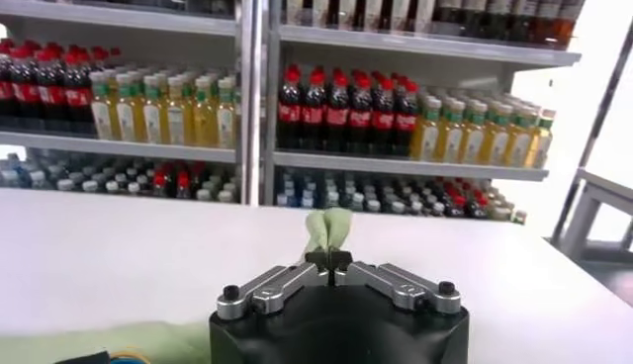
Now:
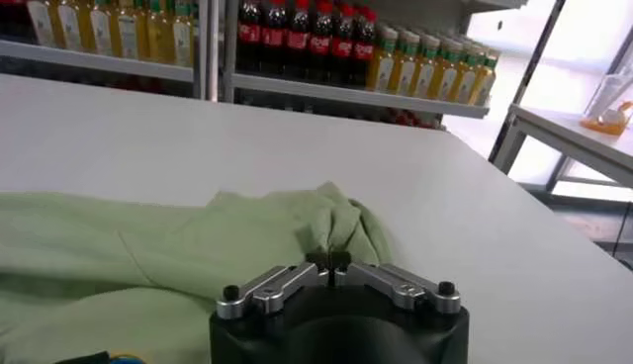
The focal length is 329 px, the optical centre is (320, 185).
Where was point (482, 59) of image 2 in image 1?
[535, 120]
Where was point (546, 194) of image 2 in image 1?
[622, 251]
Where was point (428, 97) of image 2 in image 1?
[479, 162]
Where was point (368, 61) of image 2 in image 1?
[411, 132]
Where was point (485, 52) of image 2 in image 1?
[538, 113]
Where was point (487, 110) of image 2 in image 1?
[546, 172]
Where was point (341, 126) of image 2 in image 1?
[396, 227]
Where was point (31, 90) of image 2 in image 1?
[76, 210]
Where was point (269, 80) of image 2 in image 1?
[310, 157]
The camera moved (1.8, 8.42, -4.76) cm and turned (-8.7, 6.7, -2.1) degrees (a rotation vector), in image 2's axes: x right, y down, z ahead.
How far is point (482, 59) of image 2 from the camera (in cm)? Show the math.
Match in image 1: (535, 120)
Lens distortion: small
With the camera's turn undone = (535, 120) rotated by (8.7, -6.7, 2.1) degrees = (494, 80)
Disparity in y = 80 − 59 = 21 px
Pixels from centre = 80 − 185 = -105 px
Depth = (focal length × move down − pixels from centre × move ahead) ÷ disparity = (329 × 8.42 − (-105) × (-4.76)) ÷ 21 = (2770.18 − 499.8) ÷ 21 = 2270.38 ÷ 21 = 108.1 cm
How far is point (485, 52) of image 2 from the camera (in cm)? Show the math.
Match in image 1: (538, 113)
Lens distortion: small
With the camera's turn undone = (538, 113) rotated by (8.7, -6.7, 2.1) degrees = (497, 73)
Disparity in y = 73 − 52 = 21 px
Pixels from centre = 73 − 185 = -112 px
Depth = (focal length × move down − pixels from centre × move ahead) ÷ disparity = (329 × 8.42 − (-112) × (-4.76)) ÷ 21 = (2770.18 − 533.12) ÷ 21 = 2237.06 ÷ 21 = 106.5 cm
